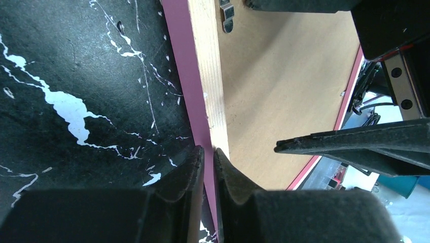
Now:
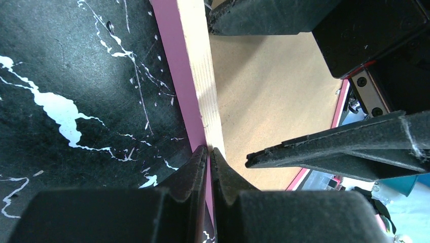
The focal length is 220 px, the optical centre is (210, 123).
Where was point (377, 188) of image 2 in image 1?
[376, 189]
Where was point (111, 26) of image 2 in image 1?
[121, 26]
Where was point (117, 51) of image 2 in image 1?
[126, 51]
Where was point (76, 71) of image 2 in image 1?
[86, 70]
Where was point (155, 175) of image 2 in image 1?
[159, 173]
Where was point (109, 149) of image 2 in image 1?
[115, 147]
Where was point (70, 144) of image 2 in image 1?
[78, 142]
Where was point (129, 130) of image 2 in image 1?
[136, 129]
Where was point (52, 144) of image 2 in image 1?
[61, 141]
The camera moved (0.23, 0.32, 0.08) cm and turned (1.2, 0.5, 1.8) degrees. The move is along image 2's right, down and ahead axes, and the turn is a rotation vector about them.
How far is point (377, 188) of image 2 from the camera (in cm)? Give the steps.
Same point in image 1: (376, 189)
Lens distortion: small
With the camera's turn undone = (376, 189) rotated by (-1.2, -0.5, -1.8) degrees = (376, 188)
Disparity in x = 376 - 377 = -1 px, too small to triangulate
Depth by eye ~ 221.2 cm
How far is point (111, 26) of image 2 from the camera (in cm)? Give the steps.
Same point in image 1: (121, 26)
Lens distortion: small
With the camera's turn undone = (121, 26) rotated by (-1.2, -0.5, -1.8) degrees = (117, 34)
Disparity in y = 34 - 26 = 8 px, too small to triangulate
Depth by eye ~ 9.4 cm
